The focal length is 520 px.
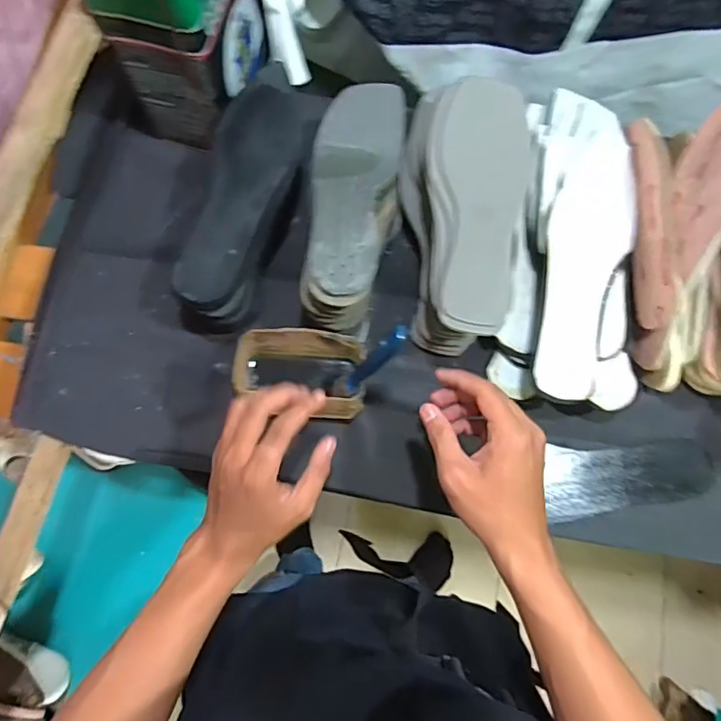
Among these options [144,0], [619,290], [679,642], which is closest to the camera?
[144,0]

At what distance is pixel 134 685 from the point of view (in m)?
0.376

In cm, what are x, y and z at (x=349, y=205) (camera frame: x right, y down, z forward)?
(-1.2, -15.0, 48.8)

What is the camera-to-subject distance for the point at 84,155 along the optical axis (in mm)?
587

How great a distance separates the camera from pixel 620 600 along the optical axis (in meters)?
1.365

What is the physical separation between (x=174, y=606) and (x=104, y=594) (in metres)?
0.441

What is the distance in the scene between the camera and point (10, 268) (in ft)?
1.856

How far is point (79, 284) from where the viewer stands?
0.566m

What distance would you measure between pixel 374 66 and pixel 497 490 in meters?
0.740

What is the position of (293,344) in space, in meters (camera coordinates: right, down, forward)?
(-0.072, -0.019, 0.530)

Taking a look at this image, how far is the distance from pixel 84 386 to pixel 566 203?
1.783ft

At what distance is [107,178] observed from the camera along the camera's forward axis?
1.924 ft

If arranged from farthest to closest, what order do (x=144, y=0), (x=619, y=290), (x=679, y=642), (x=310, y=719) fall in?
(x=679, y=642)
(x=619, y=290)
(x=144, y=0)
(x=310, y=719)

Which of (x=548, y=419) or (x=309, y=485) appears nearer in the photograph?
(x=309, y=485)

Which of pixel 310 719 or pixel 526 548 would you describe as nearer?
pixel 310 719

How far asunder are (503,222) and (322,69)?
0.559 meters

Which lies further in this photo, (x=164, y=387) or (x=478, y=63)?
(x=478, y=63)

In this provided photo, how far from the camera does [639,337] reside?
0.555 m

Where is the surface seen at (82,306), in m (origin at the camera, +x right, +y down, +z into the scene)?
(-0.317, -0.064, 0.564)

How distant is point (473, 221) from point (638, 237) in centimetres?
17.9

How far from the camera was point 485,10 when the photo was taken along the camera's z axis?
2.118 feet

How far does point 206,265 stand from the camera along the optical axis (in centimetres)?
48.2

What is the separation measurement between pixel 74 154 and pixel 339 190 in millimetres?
344
